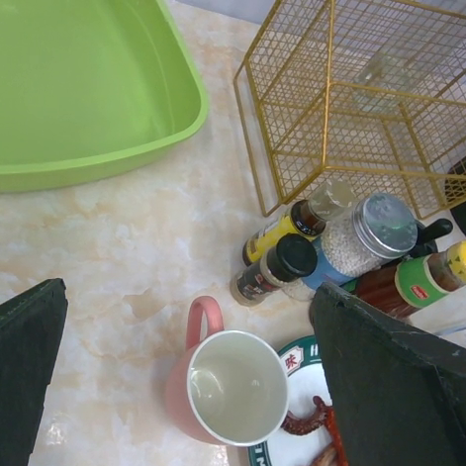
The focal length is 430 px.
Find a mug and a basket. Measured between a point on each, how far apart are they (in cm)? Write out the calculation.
Mug: pixel (226, 383), depth ≈ 38.7 cm
Basket: pixel (371, 124), depth ≈ 64.6 cm
Difference in the image plane ≈ 39.1 cm
Depth difference = 64.6 - 38.7 = 25.9 cm
Total distance = √(difference in the image plane² + depth difference²) = √(39.1² + 25.9²) = 46.9 cm
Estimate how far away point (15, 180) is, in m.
0.372
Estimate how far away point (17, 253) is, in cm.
40.2
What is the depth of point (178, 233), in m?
0.465
